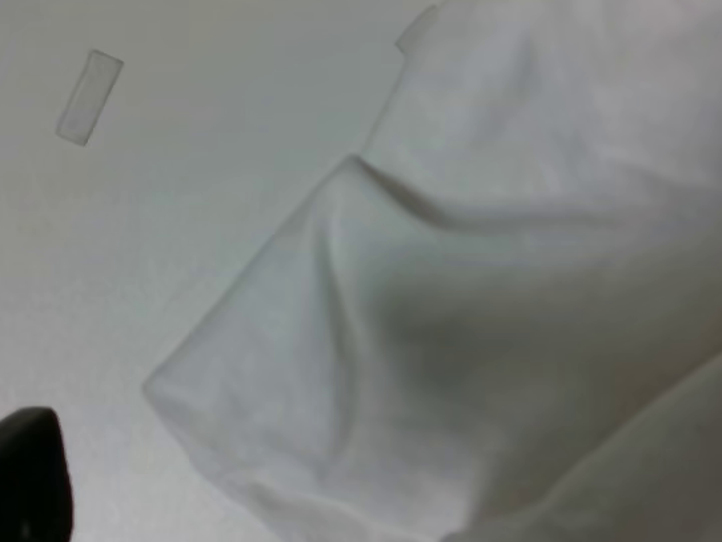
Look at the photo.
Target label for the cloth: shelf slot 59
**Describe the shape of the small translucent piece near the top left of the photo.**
It is a narrow rectangle.

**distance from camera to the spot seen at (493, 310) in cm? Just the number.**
22.5

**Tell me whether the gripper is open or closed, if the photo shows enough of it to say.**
The photo doesn't show enough of the gripper to say whether it's open or closed.

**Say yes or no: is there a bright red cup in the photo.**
No, there isn't.

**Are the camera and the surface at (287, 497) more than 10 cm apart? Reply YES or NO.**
YES

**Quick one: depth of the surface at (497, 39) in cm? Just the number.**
22.0

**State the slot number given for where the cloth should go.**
The cloth should go in shelf slot 59.

